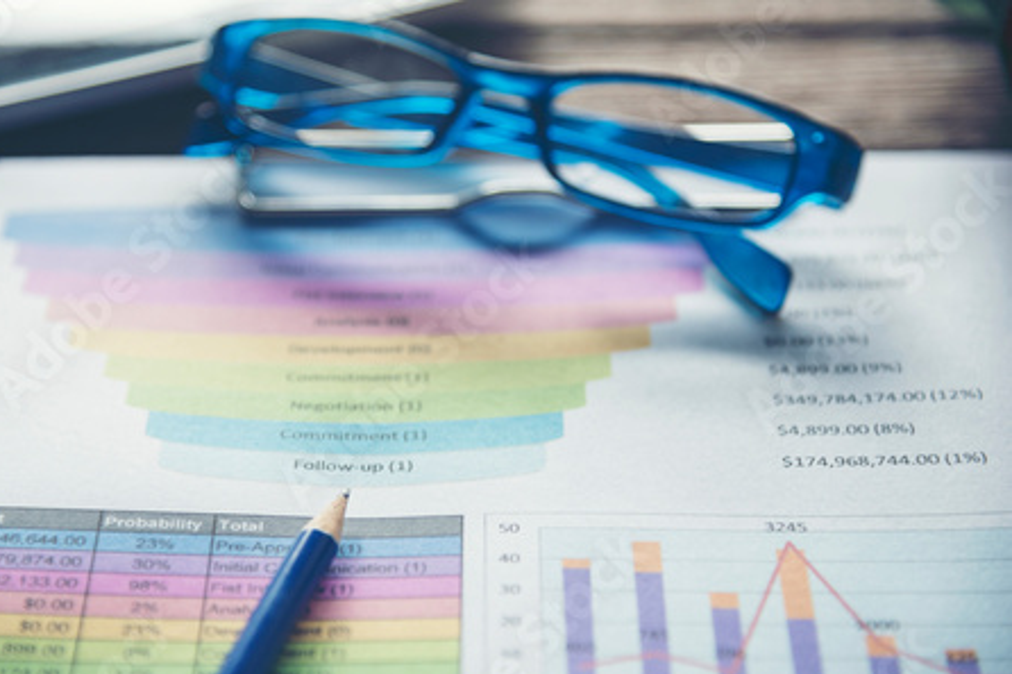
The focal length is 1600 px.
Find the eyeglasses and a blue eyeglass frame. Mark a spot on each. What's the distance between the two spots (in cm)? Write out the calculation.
Eyeglasses: pixel (534, 119), depth ≈ 33.5 cm
Blue eyeglass frame: pixel (538, 91), depth ≈ 33.2 cm
Offset across the image ≈ 0.5 cm
Depth offset = 33.5 - 33.2 = 0.3 cm
Distance = √(offset across the image² + depth offset²) = √(0.5² + 0.3²) = 0.6 cm
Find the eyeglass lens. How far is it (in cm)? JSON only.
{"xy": [346, 91], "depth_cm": 35.2}
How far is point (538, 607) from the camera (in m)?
0.279
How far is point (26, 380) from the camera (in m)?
0.310
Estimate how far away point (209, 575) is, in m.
0.285
